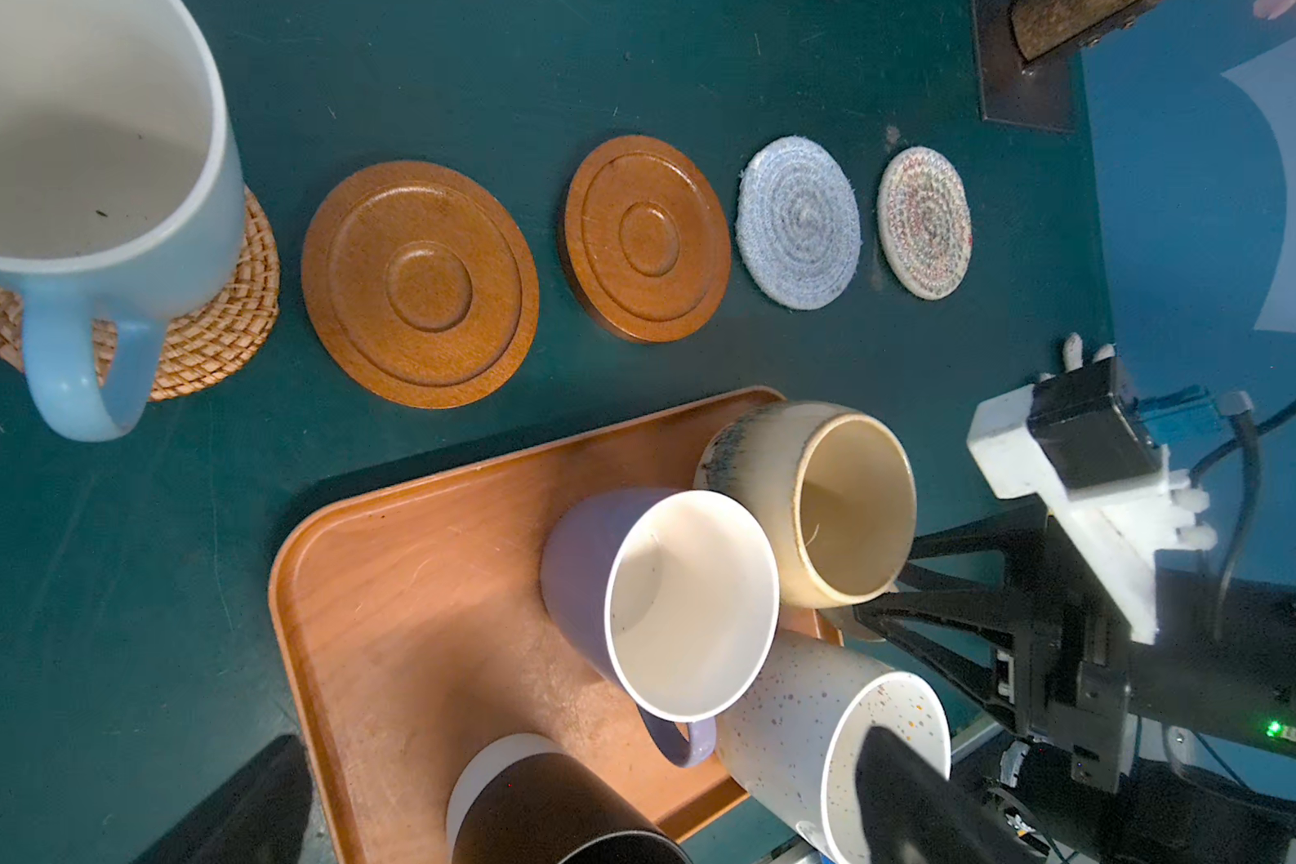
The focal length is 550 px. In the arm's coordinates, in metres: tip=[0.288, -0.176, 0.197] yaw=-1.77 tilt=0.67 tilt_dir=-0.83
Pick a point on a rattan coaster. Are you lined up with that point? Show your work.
Rattan coaster: pixel (205, 331)
Spot straight below the gripper: (422, 542)
Error right in the picture ≈ -0.088 m
Error up in the picture ≈ 0.087 m
Picture right, in the arm's axes = (cos(yaw), sin(yaw)) = (cos(-1.77), sin(-1.77)) = (-0.198, -0.980)
Picture up, in the arm's axes = (-sin(yaw), cos(yaw)) = (0.980, -0.198)
Move = error right · picture right + error up · picture up = -0.088 · (-0.198, -0.980) + 0.087 · (0.980, -0.198) = (0.103, 0.069) m
New position = tip + move = (0.288, -0.176) + (0.103, 0.069) = (0.391, -0.107) m
Distance to move = √(0.103² + 0.069²) = 0.124 m
Lined up (within 0.02 m)? 0.124 ≥ 0.02, so no
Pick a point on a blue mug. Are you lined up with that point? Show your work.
Blue mug: pixel (19, 94)
Spot straight below the gripper: (422, 542)
Error right in the picture ≈ -0.124 m
Error up in the picture ≈ 0.138 m
Picture right, in the arm's axes = (cos(yaw), sin(yaw)) = (cos(-1.77), sin(-1.77)) = (-0.198, -0.980)
Picture up, in the arm's axes = (-sin(yaw), cos(yaw)) = (0.980, -0.198)
Move = error right · picture right + error up · picture up = -0.124 · (-0.198, -0.980) + 0.138 · (0.980, -0.198) = (0.160, 0.094) m
New position = tip + move = (0.288, -0.176) + (0.160, 0.094) = (0.448, -0.082) m
Distance to move = √(0.160² + 0.094²) = 0.186 m
Lined up (within 0.02 m)? 0.186 ≥ 0.02, so no
